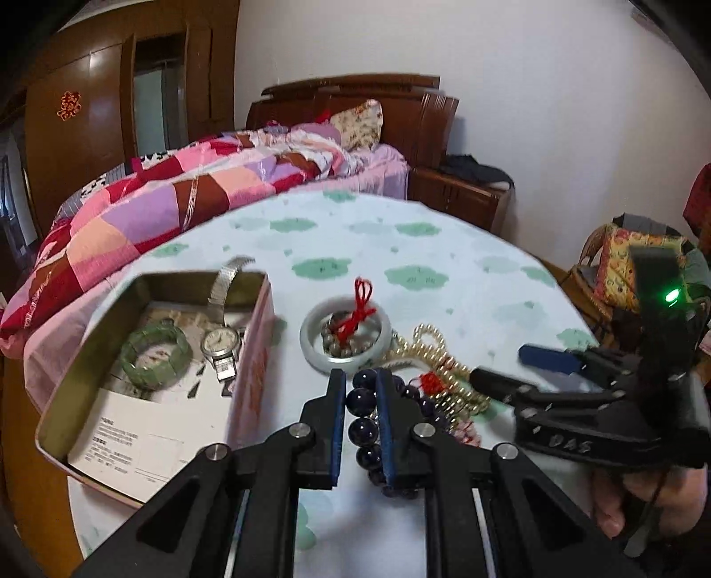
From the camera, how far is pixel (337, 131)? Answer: 139.5 cm
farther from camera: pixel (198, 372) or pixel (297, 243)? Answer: pixel (297, 243)
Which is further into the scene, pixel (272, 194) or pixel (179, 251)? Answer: pixel (272, 194)
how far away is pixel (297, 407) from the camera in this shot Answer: 17.7 cm
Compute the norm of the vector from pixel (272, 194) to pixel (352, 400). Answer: 98.0 cm
